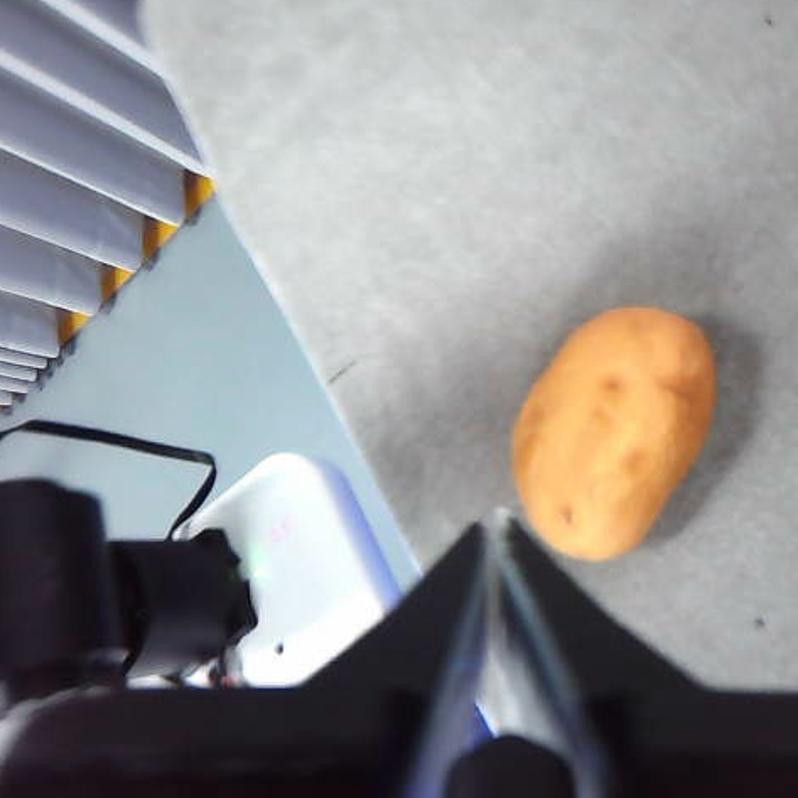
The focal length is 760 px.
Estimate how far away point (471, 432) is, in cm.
33.0
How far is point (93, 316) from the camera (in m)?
1.626
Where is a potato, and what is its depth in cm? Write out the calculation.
Position in the image: (616, 417)
Endpoints: (538, 380), (684, 474)
Span in the image = sqrt((684 - 538)**2 + (474 - 380)**2) = 174 px
Actual span ~ 5.9 cm
Depth = focal length * actual span / span in the image = 760 * 5.9 / 174 = 25.8 cm
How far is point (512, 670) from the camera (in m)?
0.111
